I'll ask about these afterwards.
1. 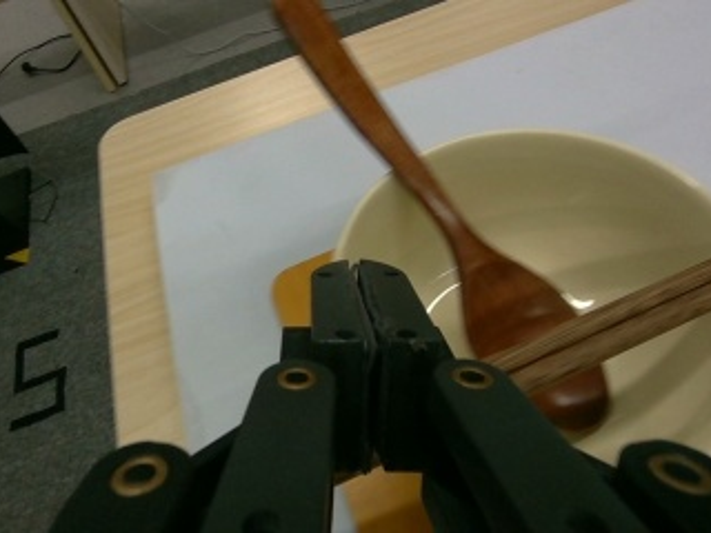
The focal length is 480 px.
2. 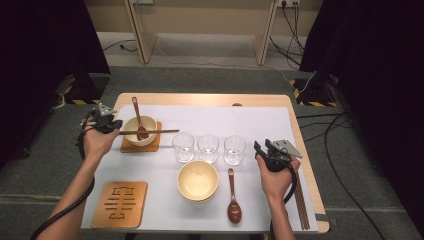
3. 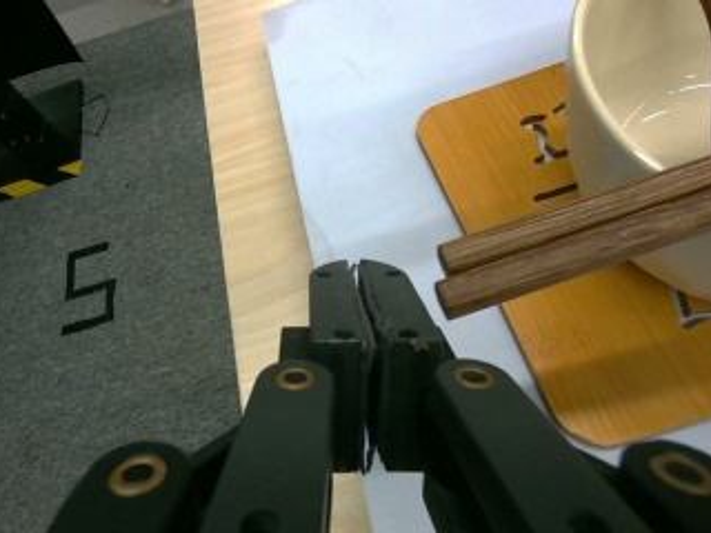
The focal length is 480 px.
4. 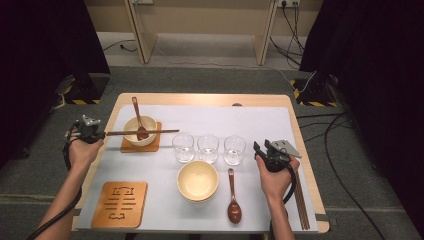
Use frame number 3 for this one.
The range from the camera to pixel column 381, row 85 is 22.2 centimeters.
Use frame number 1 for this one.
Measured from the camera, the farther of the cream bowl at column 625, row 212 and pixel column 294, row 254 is pixel column 294, row 254.
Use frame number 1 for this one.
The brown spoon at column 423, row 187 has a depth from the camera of 16.9 centimeters.
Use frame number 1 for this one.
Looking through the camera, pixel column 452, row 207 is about 17.0 centimeters away.
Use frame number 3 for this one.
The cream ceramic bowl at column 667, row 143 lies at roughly 16.7 centimeters from the camera.
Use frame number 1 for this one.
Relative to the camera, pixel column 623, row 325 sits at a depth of 12.9 centimeters.
